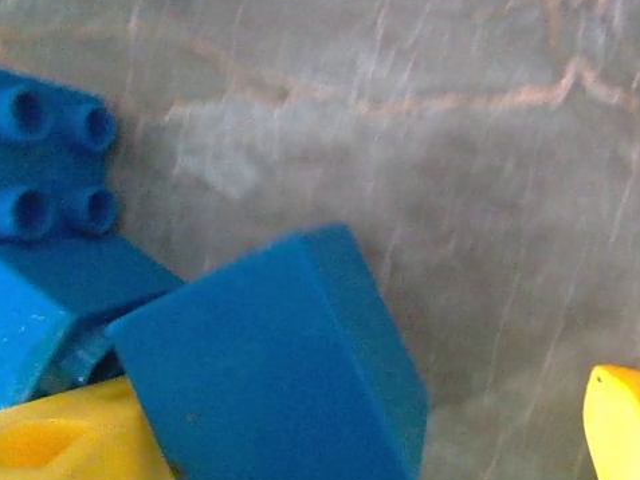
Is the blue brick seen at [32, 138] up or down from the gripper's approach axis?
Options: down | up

up

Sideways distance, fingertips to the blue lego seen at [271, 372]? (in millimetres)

Left by 16 millimeters

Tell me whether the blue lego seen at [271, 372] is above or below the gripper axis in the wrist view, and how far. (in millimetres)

Up by 20 millimeters

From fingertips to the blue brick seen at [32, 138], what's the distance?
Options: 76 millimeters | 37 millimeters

76 millimeters

